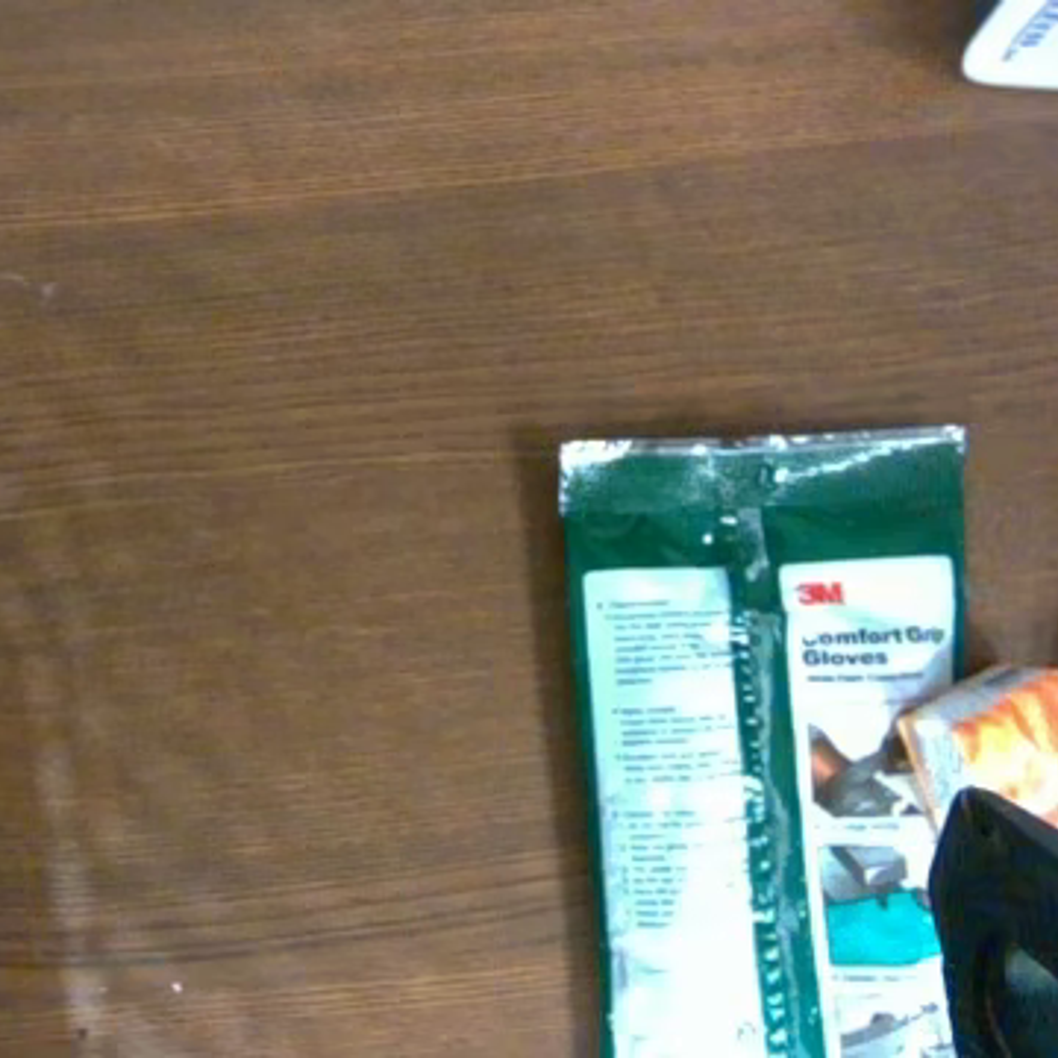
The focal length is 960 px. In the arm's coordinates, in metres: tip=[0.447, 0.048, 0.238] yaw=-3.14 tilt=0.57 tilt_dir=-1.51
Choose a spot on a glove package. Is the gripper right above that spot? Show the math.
Glove package: pixel (768, 739)
Spot straight below the gripper: (424, 701)
Offset right in the picture ≈ 0.117 m
Offset up in the picture ≈ -0.010 m
Picture right, in the arm's axes = (cos(yaw), sin(yaw)) = (cos(-3.14), sin(-3.14)) = (-1.000, -0.002)
Picture up, in the arm's axes = (-sin(yaw), cos(yaw)) = (0.002, -1.000)
Move = offset right · picture right + offset up · picture up = 0.117 · (-1.000, -0.002) + (-0.010) · (0.002, -1.000) = (-0.117, 0.010) m
New position = tip + move = (0.447, 0.048) + (-0.117, 0.010) = (0.330, 0.058) m
Length of the move = √((-0.117)² + 0.010²) = 0.117 m
Lined up (within 0.02 m)? 0.117 ≥ 0.02, so no
